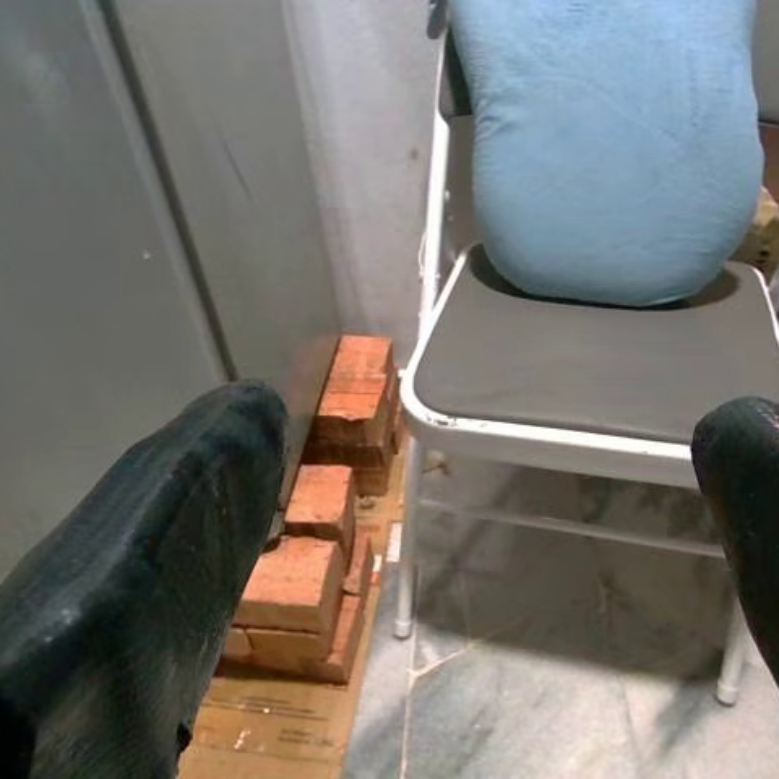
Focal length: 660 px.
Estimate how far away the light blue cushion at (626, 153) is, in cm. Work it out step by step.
Physical size ≈ 29.9 cm
Endpoints: (474, 153), (761, 153)
Size in pixels = 761 - 474 = 287 px
Depth = focal length · physical size / size in pixels = 660 · 29.9 / 287 = 68.8 cm
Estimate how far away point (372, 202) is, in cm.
97.8
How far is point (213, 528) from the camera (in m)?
0.08
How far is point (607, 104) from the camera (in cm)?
67.2
